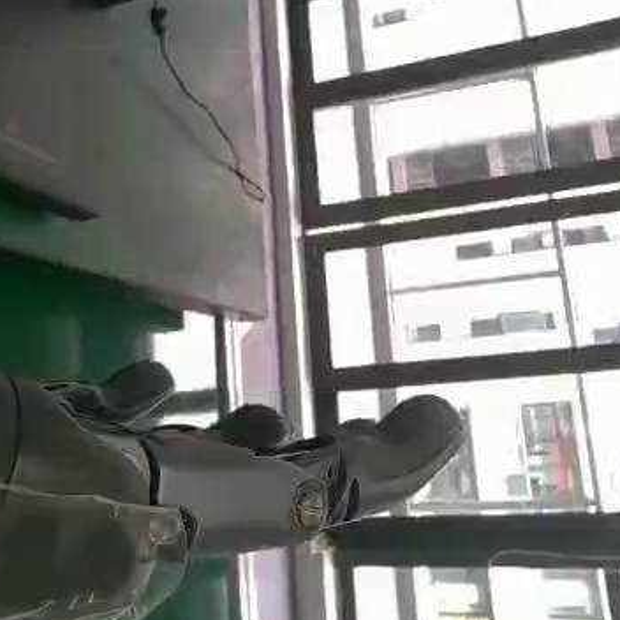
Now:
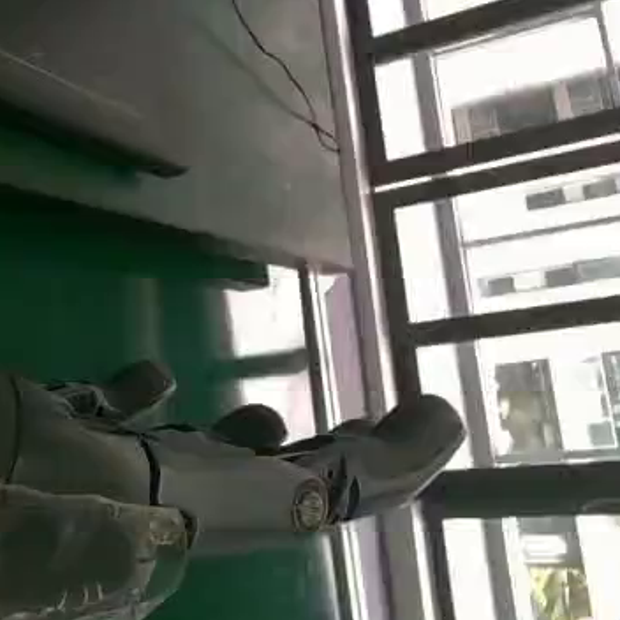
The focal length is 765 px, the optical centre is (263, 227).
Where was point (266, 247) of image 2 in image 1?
[177, 293]
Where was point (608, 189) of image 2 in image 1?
[535, 244]
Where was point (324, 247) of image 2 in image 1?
[239, 294]
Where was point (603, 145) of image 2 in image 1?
[528, 204]
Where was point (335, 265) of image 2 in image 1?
[249, 312]
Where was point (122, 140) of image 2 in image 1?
[33, 183]
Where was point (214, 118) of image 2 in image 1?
[134, 164]
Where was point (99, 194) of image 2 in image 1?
[6, 235]
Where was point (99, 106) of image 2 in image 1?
[11, 149]
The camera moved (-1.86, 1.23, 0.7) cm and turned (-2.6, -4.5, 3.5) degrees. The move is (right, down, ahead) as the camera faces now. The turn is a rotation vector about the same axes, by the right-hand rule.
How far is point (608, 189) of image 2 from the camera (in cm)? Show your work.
Same point in image 1: (535, 244)
Lens distortion: small
Without the rotation = (535, 244) rotated by (2.6, 4.5, -3.5) degrees = (604, 190)
Disparity in x = 604 − 608 = -4 px, too small to triangulate
Depth by eye ≈ 248.6 cm
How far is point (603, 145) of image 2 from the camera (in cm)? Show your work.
Same point in image 1: (528, 204)
Lens distortion: small
Without the rotation = (528, 204) rotated by (2.6, 4.5, -3.5) degrees = (595, 149)
Disparity in x = 595 − 603 = -8 px, too small to triangulate
Depth by eye ≈ 250.2 cm
